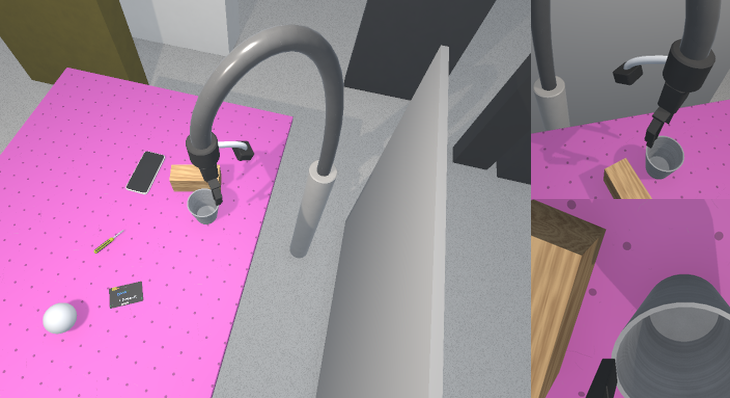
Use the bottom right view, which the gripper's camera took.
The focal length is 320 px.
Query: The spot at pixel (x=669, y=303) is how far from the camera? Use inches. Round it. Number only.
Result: 7
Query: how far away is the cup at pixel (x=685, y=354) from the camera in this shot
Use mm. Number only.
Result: 257
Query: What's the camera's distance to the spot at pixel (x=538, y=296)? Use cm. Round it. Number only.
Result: 20
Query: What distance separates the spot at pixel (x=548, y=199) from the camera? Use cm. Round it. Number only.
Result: 24
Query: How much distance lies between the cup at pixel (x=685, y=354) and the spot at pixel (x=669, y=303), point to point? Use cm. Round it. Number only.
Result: 10
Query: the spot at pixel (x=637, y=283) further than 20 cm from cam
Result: yes
